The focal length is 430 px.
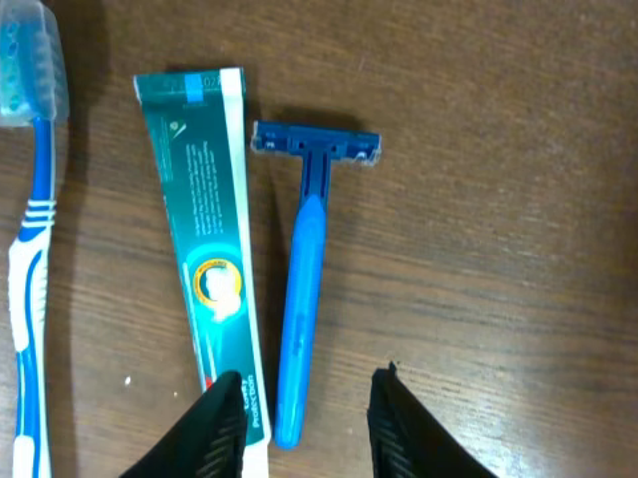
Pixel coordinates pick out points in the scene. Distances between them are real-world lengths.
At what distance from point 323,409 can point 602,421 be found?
0.11 metres

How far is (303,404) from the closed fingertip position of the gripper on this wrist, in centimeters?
6.5

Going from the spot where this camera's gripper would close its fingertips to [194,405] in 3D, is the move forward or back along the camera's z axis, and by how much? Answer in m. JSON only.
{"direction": "back", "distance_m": 0.020}

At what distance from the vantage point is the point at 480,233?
0.525ft

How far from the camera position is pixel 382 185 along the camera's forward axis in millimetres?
155

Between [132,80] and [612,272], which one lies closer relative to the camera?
[132,80]

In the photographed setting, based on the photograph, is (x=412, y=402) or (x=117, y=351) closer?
(x=412, y=402)

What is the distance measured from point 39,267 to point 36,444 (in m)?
0.06

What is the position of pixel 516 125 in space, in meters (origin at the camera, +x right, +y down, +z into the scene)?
(0.071, -0.041, 0.156)

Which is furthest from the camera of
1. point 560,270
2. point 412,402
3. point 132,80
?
point 560,270

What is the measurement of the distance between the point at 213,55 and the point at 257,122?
0.03m

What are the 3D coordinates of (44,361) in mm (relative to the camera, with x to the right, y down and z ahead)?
(-96, 43, 147)

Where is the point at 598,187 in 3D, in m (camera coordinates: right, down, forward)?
(0.104, -0.019, 0.161)

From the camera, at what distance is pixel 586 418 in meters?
0.17

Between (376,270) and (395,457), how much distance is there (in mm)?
92

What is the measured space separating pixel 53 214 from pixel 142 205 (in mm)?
28

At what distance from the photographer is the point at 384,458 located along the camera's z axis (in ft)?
0.26

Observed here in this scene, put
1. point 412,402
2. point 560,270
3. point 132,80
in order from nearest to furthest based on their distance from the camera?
point 412,402 < point 132,80 < point 560,270

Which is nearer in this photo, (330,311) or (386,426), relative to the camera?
(386,426)

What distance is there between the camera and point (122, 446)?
0.16m

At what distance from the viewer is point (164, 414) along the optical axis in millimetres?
159

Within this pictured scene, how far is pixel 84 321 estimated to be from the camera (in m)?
0.15

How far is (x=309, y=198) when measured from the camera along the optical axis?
0.466 ft

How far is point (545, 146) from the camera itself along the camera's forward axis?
15.8 centimetres

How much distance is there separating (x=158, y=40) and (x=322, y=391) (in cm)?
13.7

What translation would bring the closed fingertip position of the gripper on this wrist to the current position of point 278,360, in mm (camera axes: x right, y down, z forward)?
(-12, 11, 65)

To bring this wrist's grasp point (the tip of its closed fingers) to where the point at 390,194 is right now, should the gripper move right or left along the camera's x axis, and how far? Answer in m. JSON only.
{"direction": "right", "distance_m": 0.028}
